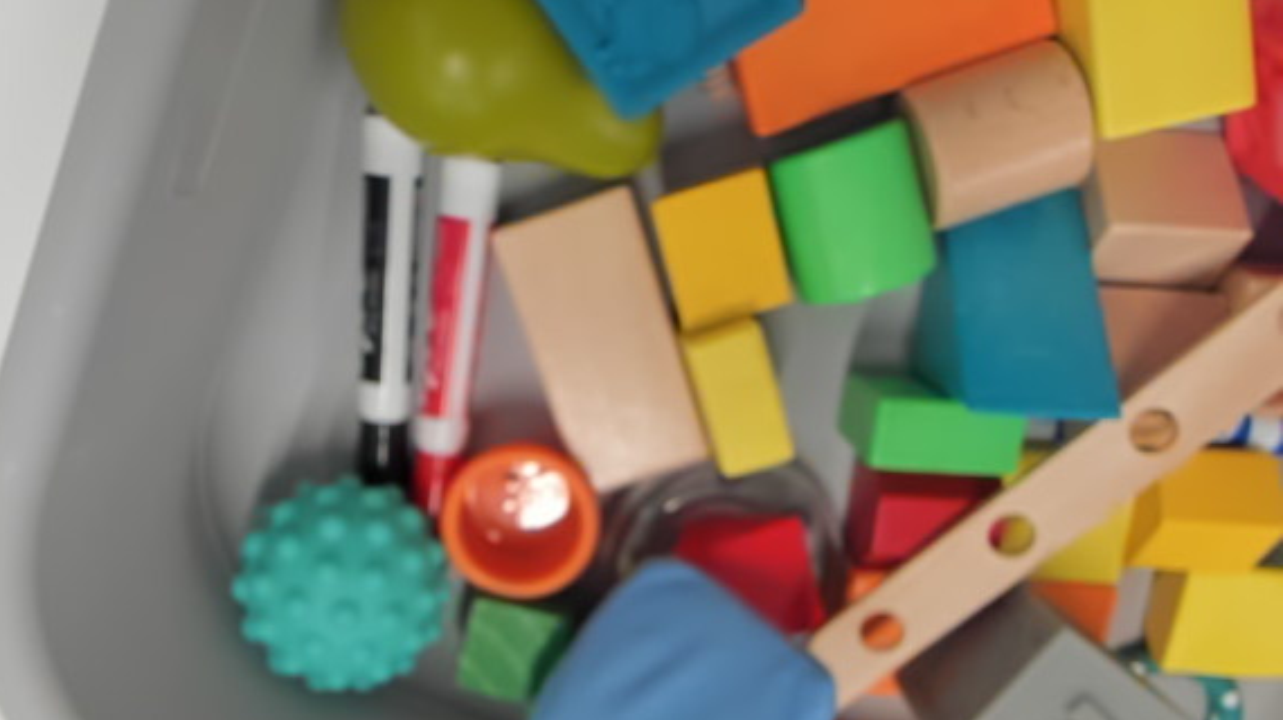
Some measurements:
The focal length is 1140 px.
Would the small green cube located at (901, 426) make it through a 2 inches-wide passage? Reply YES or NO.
YES
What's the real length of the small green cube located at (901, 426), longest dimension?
Best guess, 2 inches.
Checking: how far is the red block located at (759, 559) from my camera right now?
The red block located at (759, 559) sits about 14 inches away.
